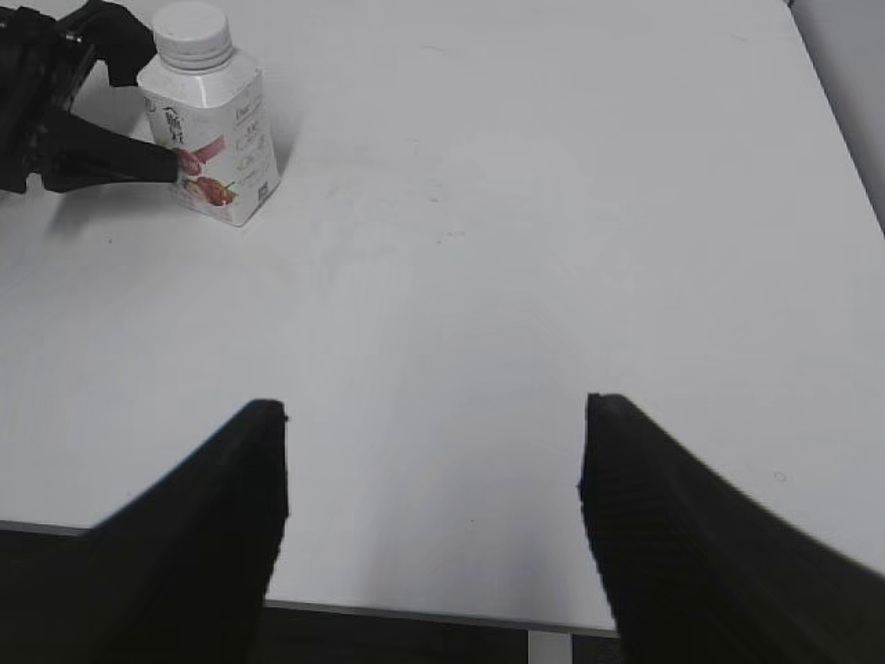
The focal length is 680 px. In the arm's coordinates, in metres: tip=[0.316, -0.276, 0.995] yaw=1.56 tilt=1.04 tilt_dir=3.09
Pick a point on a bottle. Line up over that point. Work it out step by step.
Bottle: at (219, 132)
Going straight down, the gripper lands at: (396, 658)
Error right in the picture ≈ -0.110 m
Error up in the picture ≈ 0.263 m
Picture right, in the arm's axes = (cos(yaw), sin(yaw)) = (cos(1.56), sin(1.56)) = (0.011, 1.000)
Picture up, in the arm's axes = (-sin(yaw), cos(yaw)) = (-1.000, 0.011)
Move = error right * picture right + error up * picture up = -0.110 * (0.011, 1.000) + 0.263 * (-1.000, 0.011) = (-0.264, -0.107) m
New position = tip + move = (0.316, -0.276) + (-0.264, -0.107) = (0.052, -0.383) m
Distance to move = sqrt((-0.264)^2 + (-0.107)^2) = 0.285 m
Lined up already (within 0.02 m)? 0.285 >= 0.02, so no
